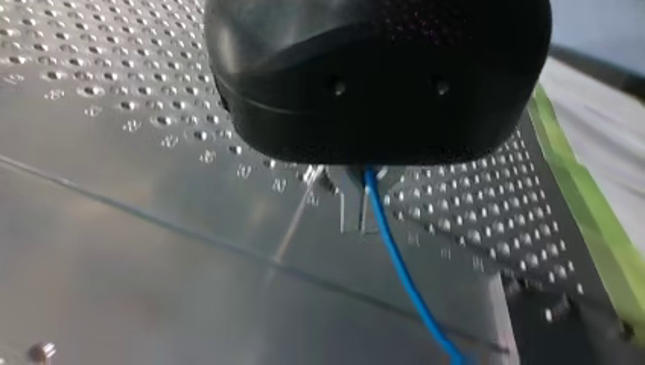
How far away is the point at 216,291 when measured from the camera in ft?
0.595

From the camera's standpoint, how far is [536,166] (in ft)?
1.307

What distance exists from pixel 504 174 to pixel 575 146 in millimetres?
170

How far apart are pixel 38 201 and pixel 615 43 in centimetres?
102.3

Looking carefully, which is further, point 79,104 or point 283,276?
point 79,104

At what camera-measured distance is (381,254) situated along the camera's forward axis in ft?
0.770

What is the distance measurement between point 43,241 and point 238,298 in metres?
0.074

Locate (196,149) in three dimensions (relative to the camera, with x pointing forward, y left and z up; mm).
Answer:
(242, 68, 25)

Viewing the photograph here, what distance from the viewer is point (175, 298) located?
6.76 inches

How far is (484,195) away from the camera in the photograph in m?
0.323

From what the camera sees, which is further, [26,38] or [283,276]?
[26,38]

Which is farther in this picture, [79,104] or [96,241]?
[79,104]

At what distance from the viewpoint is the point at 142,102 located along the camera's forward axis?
0.253m

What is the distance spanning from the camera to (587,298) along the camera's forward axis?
0.277 metres

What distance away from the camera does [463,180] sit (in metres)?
0.331

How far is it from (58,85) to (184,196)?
9.5 centimetres

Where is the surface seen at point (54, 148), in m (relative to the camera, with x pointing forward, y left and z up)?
(0.204, 0.121, 0.021)
